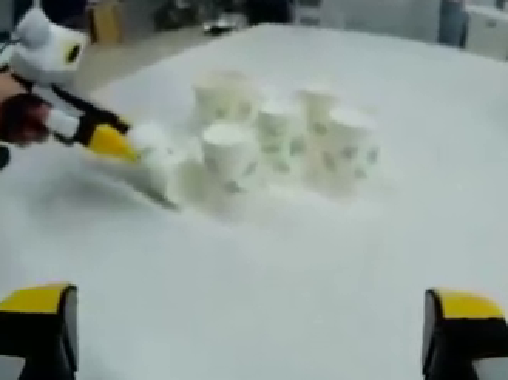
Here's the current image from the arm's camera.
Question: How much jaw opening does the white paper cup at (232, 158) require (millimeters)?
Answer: about 49 mm

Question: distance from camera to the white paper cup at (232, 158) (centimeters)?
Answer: about 28.8 cm

